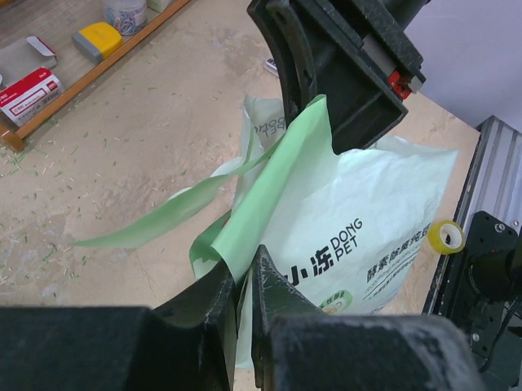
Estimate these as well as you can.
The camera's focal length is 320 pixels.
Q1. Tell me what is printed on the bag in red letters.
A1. The bag's lettering is black, not red.

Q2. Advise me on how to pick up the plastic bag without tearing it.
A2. Grip a gathered section of the bag gently and lift it slowly.

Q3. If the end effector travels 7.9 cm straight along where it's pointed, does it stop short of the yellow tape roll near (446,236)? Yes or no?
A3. Yes.

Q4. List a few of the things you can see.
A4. Plastic bag, black grippers, yellow tape, red-and-white box

